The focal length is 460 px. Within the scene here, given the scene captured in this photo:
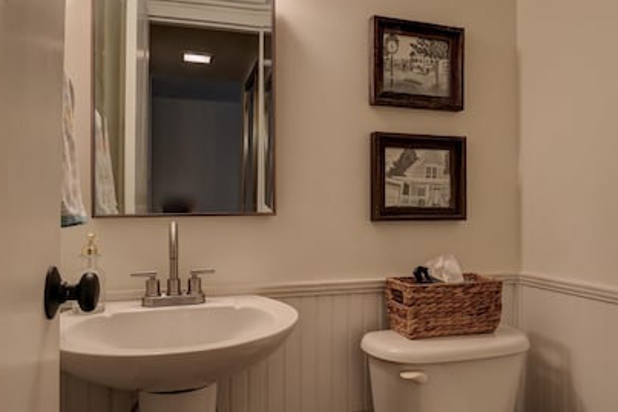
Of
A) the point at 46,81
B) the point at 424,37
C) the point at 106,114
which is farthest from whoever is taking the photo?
the point at 424,37

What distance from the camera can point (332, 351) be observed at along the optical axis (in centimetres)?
151

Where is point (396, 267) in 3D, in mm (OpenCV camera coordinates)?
(304, 211, 1588)

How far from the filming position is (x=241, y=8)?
1434mm

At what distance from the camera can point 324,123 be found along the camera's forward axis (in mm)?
1525

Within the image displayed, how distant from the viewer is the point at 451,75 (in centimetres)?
164

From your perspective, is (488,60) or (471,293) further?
(488,60)

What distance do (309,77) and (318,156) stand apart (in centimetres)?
26

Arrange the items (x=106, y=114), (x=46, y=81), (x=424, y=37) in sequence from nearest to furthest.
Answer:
1. (x=46, y=81)
2. (x=106, y=114)
3. (x=424, y=37)

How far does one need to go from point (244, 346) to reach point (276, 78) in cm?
86

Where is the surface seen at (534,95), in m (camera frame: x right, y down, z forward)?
(0.82, -0.40, 1.64)

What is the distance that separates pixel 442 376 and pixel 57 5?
1.22 m

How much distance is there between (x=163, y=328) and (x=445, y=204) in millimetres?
1006

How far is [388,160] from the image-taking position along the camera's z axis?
1568 mm

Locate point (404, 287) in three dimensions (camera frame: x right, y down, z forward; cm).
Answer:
(29, 25, 140)

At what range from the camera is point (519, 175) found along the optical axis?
172 centimetres

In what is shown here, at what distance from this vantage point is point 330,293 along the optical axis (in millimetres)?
1512

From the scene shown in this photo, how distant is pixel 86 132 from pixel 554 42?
153 centimetres

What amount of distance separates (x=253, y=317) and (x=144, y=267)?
14.3 inches

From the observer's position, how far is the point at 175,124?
54.8 inches

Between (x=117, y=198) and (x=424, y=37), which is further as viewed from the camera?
(x=424, y=37)

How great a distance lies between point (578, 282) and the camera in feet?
4.78
